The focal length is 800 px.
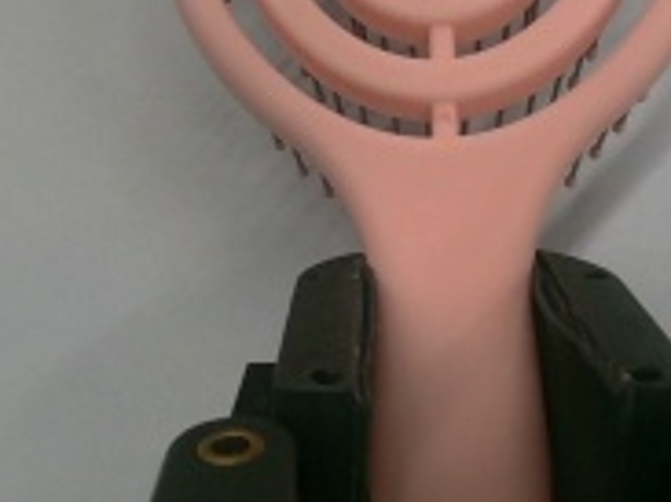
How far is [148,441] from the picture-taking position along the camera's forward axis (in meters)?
0.12

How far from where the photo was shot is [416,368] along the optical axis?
0.276 feet

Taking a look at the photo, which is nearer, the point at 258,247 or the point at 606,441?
the point at 606,441

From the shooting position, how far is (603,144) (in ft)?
0.42

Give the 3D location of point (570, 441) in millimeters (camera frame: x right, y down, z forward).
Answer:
(23, 19, 78)

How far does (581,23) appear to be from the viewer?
0.268 feet

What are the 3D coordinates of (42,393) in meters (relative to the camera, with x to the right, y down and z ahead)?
(-0.046, 0.022, 0.125)

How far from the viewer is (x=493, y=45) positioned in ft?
0.29

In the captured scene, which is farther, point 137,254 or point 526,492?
point 137,254

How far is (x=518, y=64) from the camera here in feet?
0.27

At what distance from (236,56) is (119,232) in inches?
2.11

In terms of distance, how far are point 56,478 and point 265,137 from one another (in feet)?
0.21

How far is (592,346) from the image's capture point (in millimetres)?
75

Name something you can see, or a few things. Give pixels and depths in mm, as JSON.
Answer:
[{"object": "pink handle", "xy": [452, 386], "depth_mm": 83}]

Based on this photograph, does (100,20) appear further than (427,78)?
Yes

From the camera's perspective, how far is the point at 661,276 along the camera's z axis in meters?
0.12

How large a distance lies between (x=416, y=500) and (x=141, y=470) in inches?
2.18

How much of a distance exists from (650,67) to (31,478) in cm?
10.4
